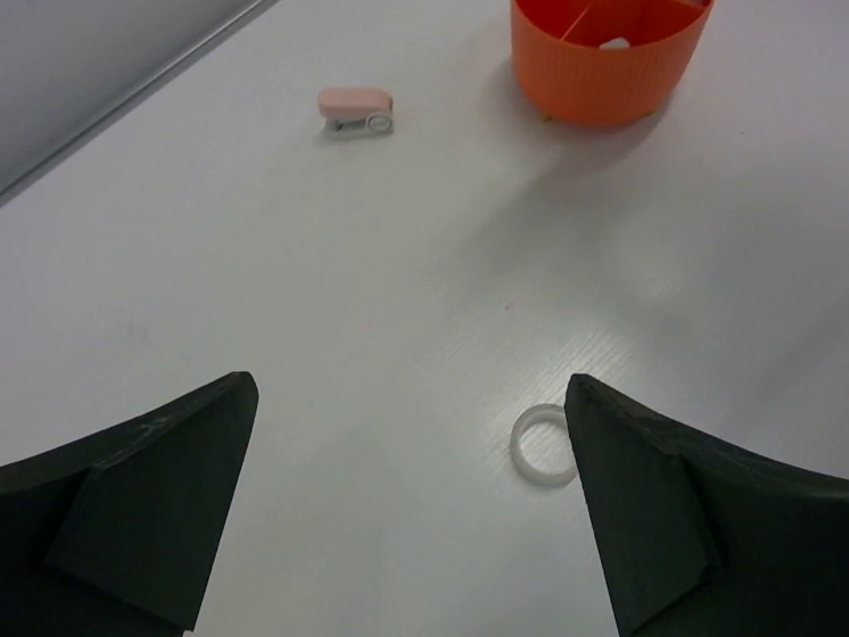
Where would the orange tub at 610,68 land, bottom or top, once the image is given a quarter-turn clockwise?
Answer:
bottom
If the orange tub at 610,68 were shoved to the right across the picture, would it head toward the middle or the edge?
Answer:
the edge
